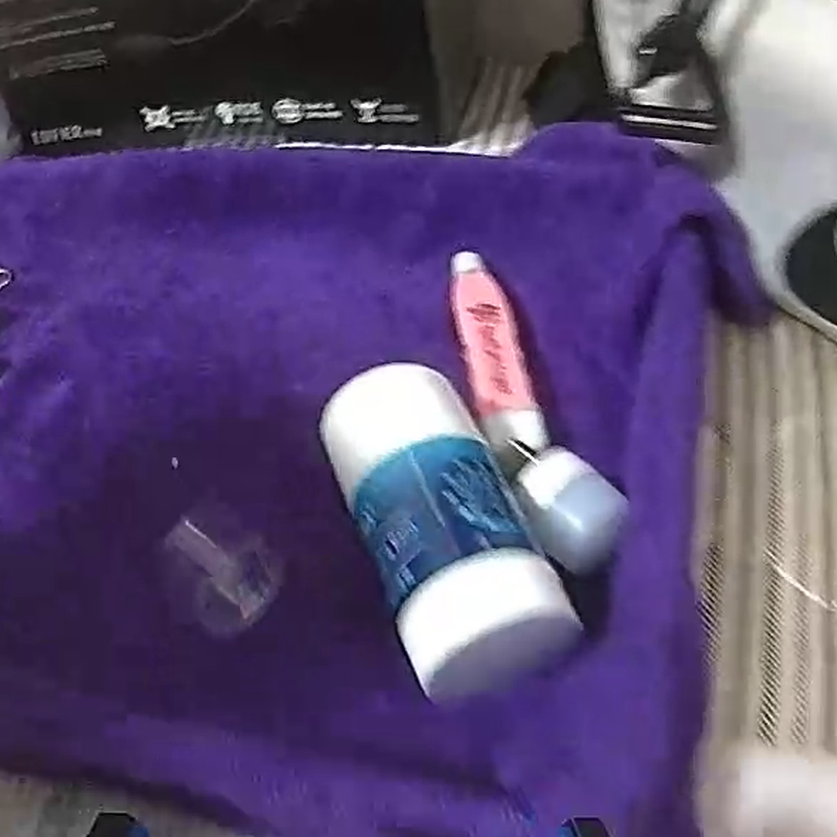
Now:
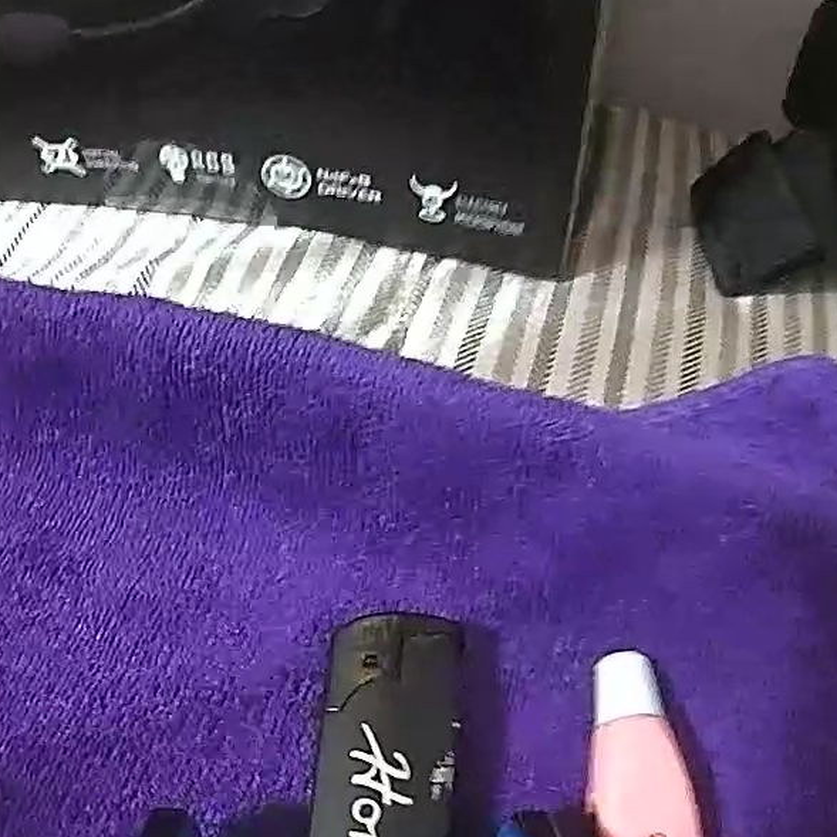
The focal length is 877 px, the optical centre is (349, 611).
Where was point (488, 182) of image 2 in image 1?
[395, 96]
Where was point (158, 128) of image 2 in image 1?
[215, 95]
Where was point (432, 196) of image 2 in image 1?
[367, 108]
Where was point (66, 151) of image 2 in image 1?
[161, 114]
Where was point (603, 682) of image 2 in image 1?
[457, 268]
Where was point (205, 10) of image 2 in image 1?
[237, 25]
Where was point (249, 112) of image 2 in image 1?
[265, 78]
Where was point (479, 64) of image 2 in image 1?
[376, 33]
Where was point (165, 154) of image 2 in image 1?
[220, 108]
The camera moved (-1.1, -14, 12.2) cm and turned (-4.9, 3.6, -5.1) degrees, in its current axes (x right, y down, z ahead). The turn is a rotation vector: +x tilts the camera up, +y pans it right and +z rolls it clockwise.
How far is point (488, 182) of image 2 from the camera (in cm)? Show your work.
In image 1: (395, 96)
Lens distortion: too large to triangulate
Depth ≈ 16.9 cm
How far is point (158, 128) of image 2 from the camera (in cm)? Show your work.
In image 1: (215, 95)
Lens distortion: too large to triangulate
Depth ≈ 17.9 cm
